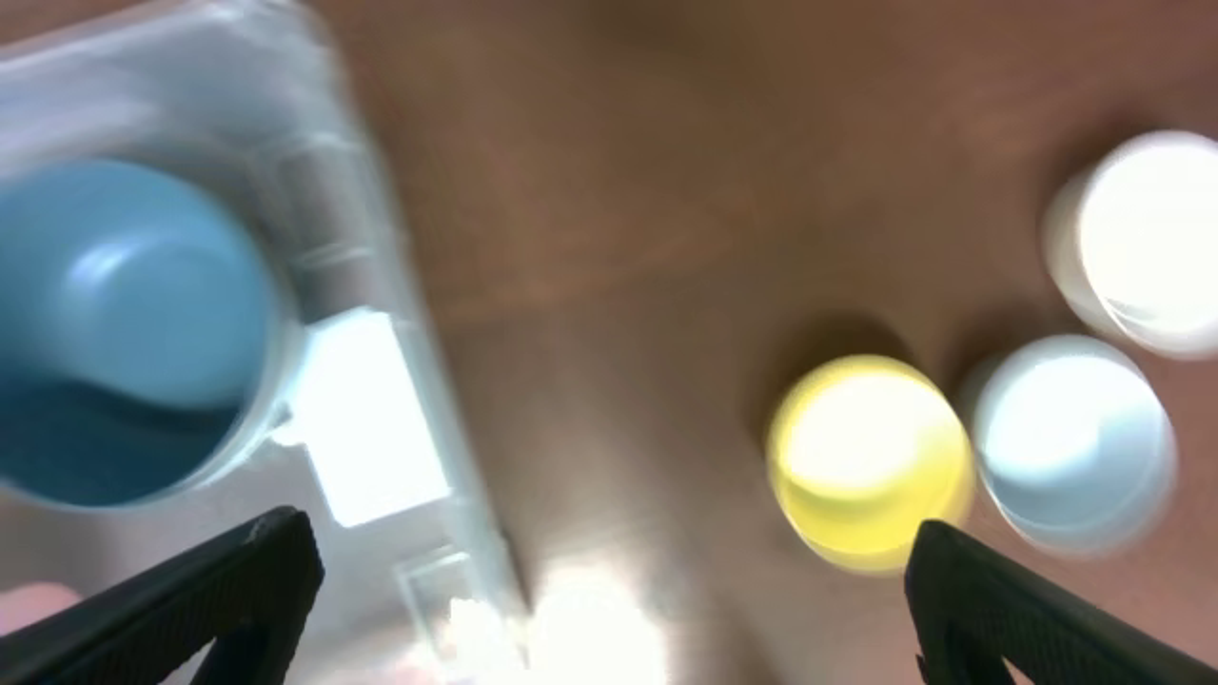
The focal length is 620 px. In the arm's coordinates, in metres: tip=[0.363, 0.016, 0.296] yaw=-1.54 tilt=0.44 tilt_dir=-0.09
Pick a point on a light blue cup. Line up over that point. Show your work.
Light blue cup: at (137, 286)
Where the gripper would land: (580, 395)
Offset right in the image ~ -0.257 m
Offset up in the image ~ 0.066 m
Image right, in the arm's axes = (cos(yaw), sin(yaw)) = (cos(-1.54), sin(-1.54)) = (0.031, -1.000)
Image up, in the arm's axes = (-sin(yaw), cos(yaw)) = (1.000, 0.031)
Move = offset right * image right + offset up * image up = -0.257 * (0.031, -1.000) + 0.066 * (1.000, 0.031) = (0.058, 0.259) m
Goal = tip + move = (0.363, 0.016) + (0.058, 0.259) = (0.421, 0.275) m
Length of the move = sqrt(0.058**2 + 0.259**2) = 0.265 m
Lined up before moving (within 0.02 m)? 0.265 >= 0.02, so no
